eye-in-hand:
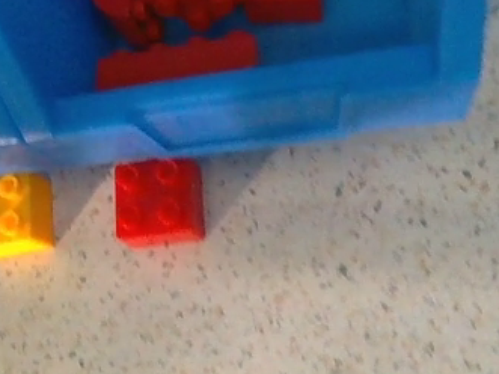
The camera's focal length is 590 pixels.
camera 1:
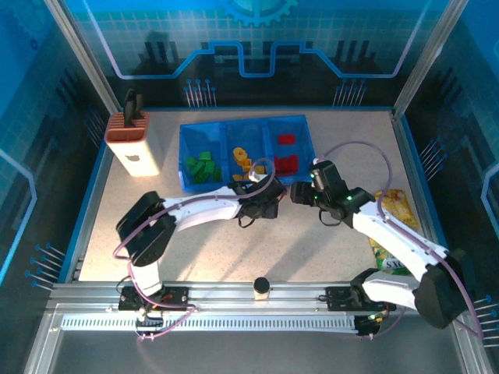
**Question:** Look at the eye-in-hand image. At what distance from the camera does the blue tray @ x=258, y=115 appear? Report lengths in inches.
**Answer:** 8

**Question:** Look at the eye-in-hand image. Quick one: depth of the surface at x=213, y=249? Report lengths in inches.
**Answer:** 9

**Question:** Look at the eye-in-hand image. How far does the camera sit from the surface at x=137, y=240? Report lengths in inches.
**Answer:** 9

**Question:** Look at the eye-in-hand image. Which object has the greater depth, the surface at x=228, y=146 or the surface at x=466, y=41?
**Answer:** surface at x=228, y=146

